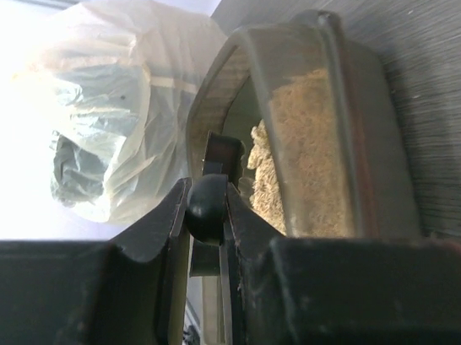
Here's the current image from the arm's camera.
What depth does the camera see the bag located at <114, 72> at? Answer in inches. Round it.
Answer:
Looks like 12 inches.
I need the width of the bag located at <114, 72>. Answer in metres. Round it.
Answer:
Around 0.19 metres across.
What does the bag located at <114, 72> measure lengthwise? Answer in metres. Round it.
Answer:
It's about 0.29 metres long.
